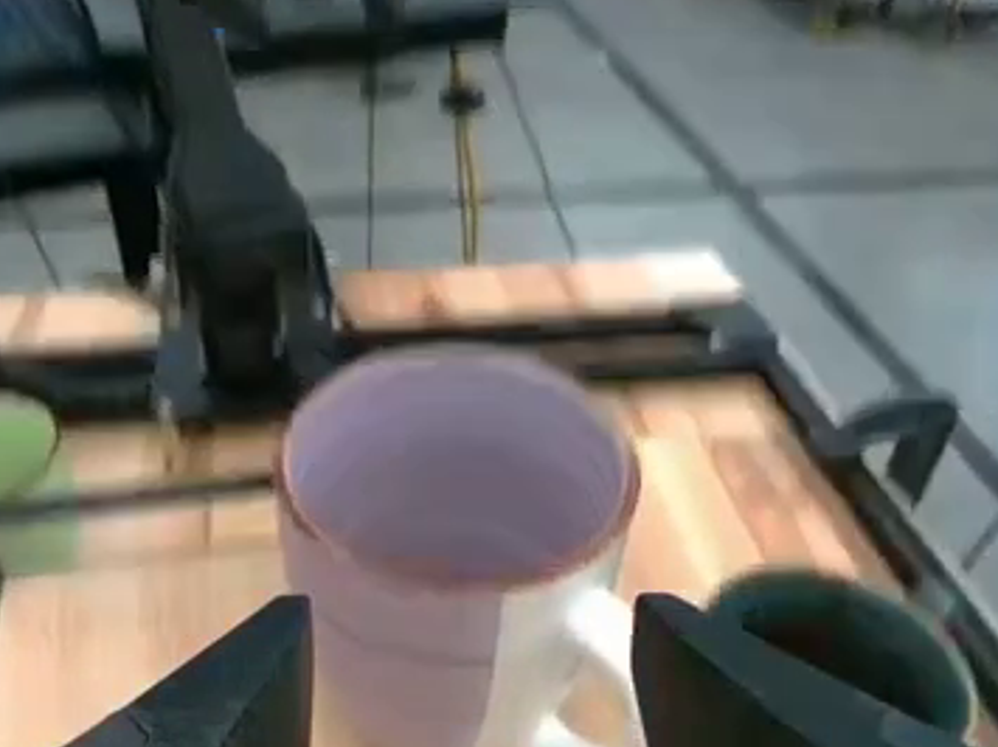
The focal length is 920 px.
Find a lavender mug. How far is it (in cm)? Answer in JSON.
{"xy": [456, 484], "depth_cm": 26.2}
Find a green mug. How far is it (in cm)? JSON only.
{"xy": [844, 630], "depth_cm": 37.6}
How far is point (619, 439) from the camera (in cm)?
22.3
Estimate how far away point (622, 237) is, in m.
2.595
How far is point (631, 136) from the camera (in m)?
3.137
